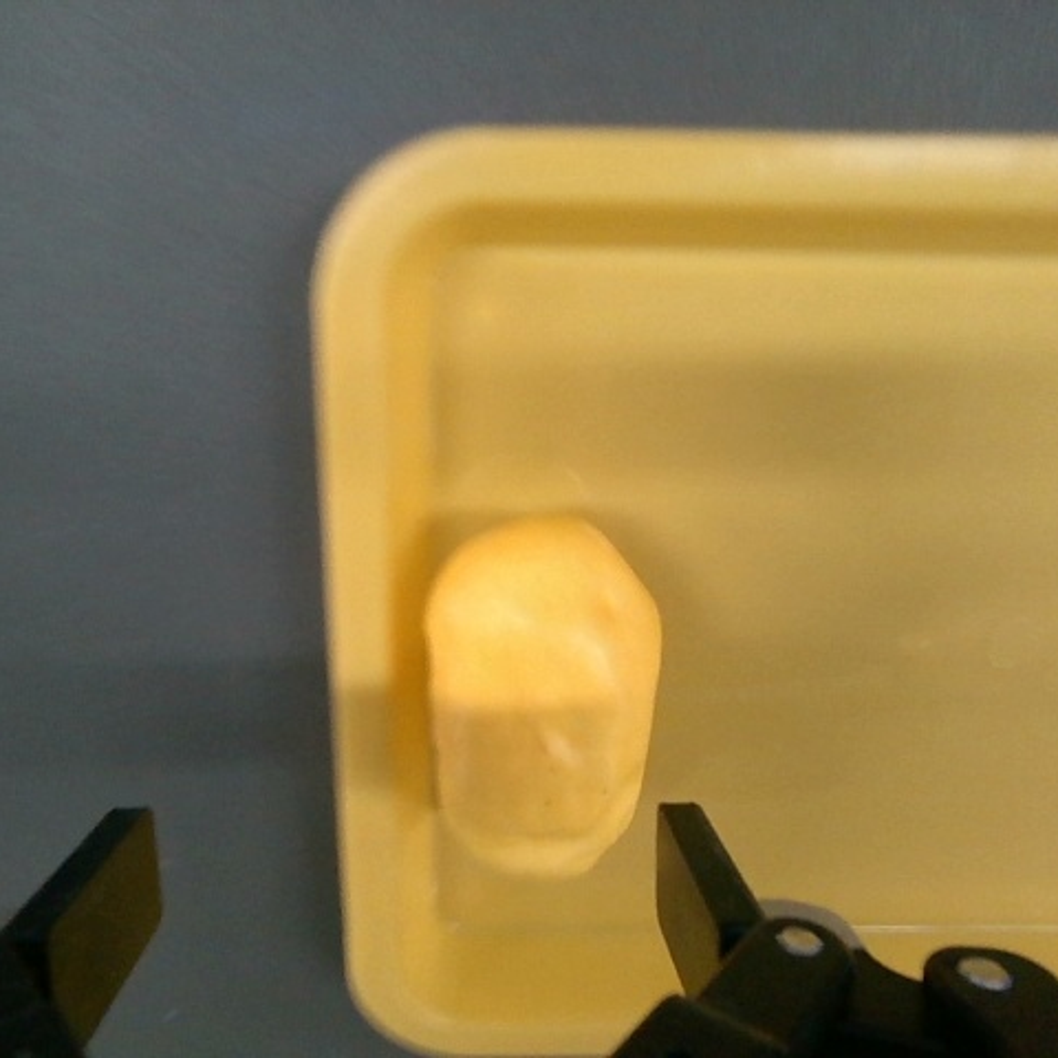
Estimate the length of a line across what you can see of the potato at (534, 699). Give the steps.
Real span: about 5.9 cm
Endpoints: (429, 707), (656, 691)
Span in the image = sqrt((656 - 429)^2 + (707 - 691)^2) = 228 px
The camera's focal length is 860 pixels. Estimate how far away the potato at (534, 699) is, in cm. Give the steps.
Depth = focal length * real span / span in the image = 860 * 5.9 / 228 = 22.3 cm
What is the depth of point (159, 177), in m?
0.211
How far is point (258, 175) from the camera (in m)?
0.211
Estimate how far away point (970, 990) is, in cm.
9.4
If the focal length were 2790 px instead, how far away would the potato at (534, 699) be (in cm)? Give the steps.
Depth = focal length * real span / span in the image = 2790 * 5.9 / 228 = 72.2 cm
